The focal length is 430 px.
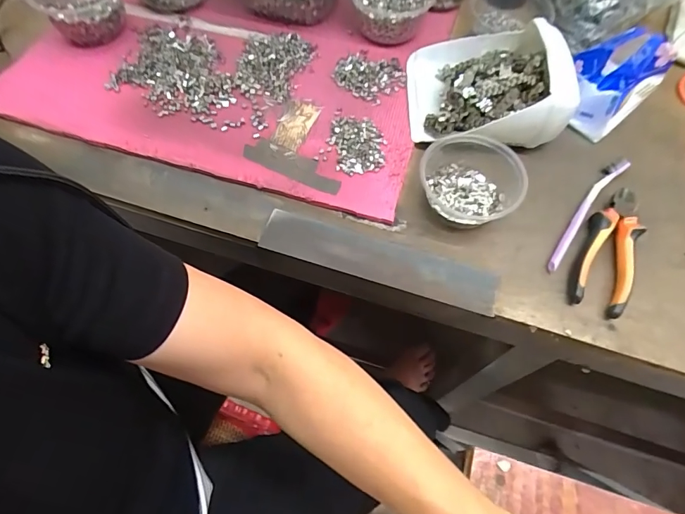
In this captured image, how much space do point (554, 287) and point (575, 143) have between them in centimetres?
19.9

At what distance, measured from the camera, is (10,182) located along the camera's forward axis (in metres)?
0.196

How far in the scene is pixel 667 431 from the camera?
97.2 cm

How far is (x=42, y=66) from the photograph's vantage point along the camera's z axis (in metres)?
0.555

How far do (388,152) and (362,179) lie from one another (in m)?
0.048

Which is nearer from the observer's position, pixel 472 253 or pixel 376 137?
pixel 472 253

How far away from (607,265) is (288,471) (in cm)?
42.6

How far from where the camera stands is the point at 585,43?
583 millimetres

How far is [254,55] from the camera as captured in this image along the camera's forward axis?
55.3 cm

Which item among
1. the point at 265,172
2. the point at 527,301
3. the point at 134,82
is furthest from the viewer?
the point at 134,82

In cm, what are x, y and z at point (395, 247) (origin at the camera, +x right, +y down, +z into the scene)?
(5.6, -1.0, 45.4)

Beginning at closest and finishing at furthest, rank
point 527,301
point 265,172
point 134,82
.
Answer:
point 527,301 < point 265,172 < point 134,82

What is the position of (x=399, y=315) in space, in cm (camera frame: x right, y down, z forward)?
(12.4, 12.8, 92.8)

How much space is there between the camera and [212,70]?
0.539m

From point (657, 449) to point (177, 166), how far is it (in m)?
1.041

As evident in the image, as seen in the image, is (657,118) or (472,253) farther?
(657,118)

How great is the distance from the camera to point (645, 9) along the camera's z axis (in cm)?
57.3

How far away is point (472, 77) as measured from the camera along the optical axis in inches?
19.62

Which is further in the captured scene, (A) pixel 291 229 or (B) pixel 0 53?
(B) pixel 0 53

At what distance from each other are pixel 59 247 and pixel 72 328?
4.9 cm

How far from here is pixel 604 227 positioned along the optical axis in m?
0.444

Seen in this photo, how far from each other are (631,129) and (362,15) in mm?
367

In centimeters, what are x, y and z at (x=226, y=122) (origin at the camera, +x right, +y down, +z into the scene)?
(-13.8, -15.9, 50.7)
